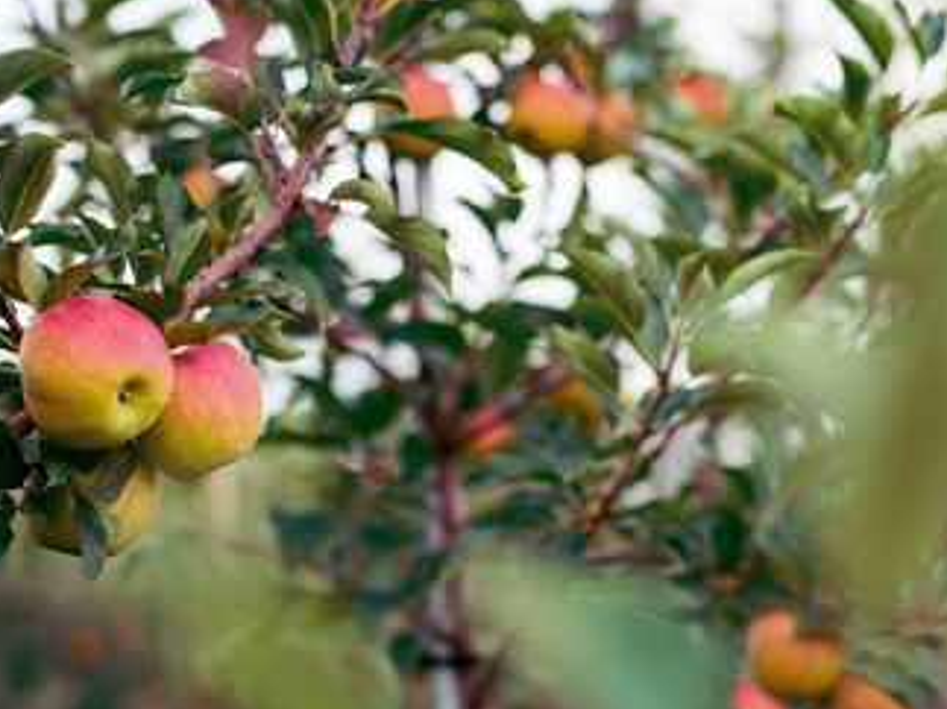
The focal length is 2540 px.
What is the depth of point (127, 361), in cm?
122.2
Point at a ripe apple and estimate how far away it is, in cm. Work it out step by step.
Location: (95, 373)
Edges: (27, 332), (162, 408)
Apparent size = √((162 - 27)² + (408 - 332)²) = 155 px
Real size ≈ 7.4 cm
Depth = focal length × real size / apparent size = 2540 × 7.4 / 155 = 121.3 cm
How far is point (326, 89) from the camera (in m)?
1.307
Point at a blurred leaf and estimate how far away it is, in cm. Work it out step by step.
Location: (467, 145)
Edges: (394, 121), (520, 177)
Apparent size = √((520 - 394)² + (177 - 121)²) = 138 px
Real size ≈ 8.1 cm
Depth = focal length × real size / apparent size = 2540 × 8.1 / 138 = 149.1 cm
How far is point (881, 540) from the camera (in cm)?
61.0
